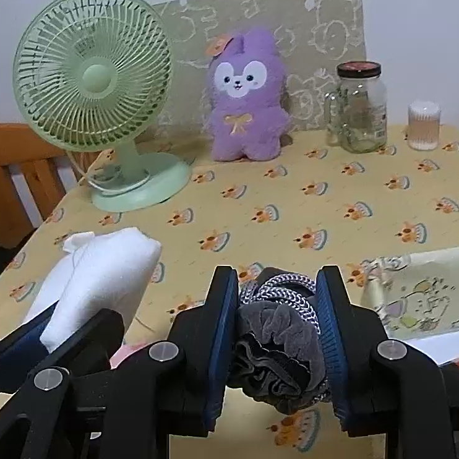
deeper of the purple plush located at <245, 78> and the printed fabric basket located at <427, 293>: purple plush
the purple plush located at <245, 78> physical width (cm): 12
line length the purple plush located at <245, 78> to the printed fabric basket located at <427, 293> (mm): 463
